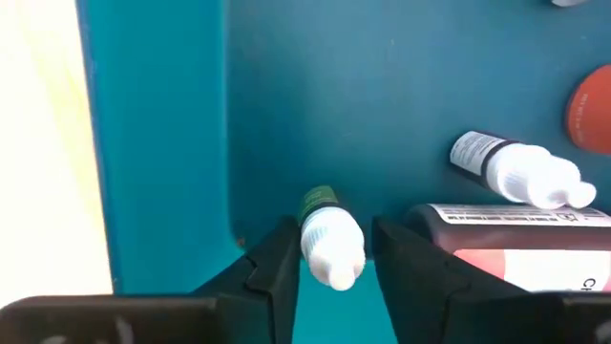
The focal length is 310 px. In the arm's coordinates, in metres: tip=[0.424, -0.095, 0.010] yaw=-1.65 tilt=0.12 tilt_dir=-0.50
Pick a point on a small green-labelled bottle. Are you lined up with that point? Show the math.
Small green-labelled bottle: pixel (328, 238)
Going straight down, the gripper lands at: (336, 226)
Offset right in the image ≈ -0.006 m
Offset up in the image ≈ 0.008 m, after correcting for the viewing angle (in raw pixels, the point is below the landing spot)
Image right, in the arm's axes = (cos(yaw), sin(yaw)) = (cos(-1.65), sin(-1.65)) = (-0.079, -0.997)
Image up, in the arm's axes = (-sin(yaw), cos(yaw)) = (0.997, -0.079)
Move = offset right × image right + offset up × image up = -0.006 × (-0.079, -0.997) + 0.008 × (0.997, -0.079) = (0.008, 0.005) m
Goal = tip + move = (0.424, -0.095) + (0.008, 0.005) = (0.432, -0.090) m
Distance to move = √(0.008² + 0.005²) = 0.009 m
Lined up (within 0.02 m)? 0.009 < 0.02, so yes
